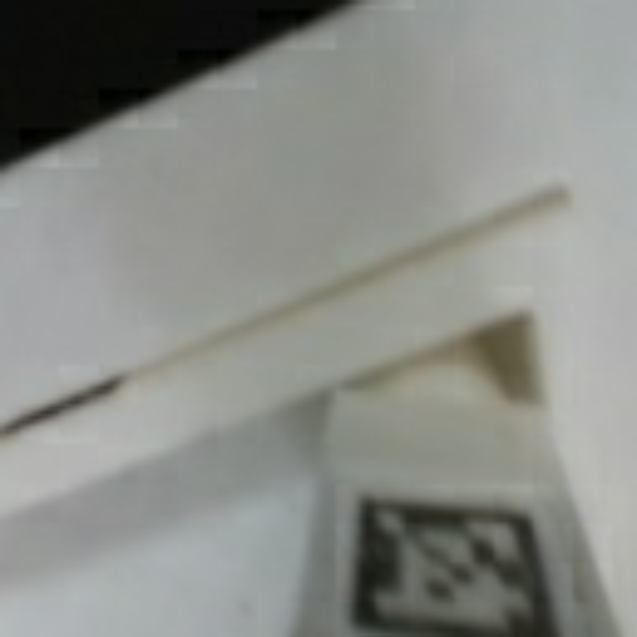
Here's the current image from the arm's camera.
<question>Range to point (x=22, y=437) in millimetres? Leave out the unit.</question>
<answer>119</answer>
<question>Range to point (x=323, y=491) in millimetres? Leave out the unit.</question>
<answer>97</answer>
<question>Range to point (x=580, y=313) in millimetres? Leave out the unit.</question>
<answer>108</answer>
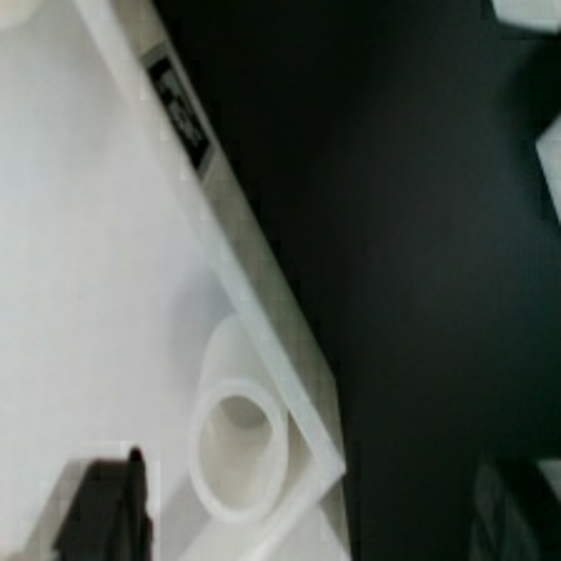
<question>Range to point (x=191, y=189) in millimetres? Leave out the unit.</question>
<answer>110</answer>
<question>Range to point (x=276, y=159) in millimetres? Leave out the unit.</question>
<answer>138</answer>
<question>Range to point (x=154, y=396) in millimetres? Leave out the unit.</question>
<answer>160</answer>
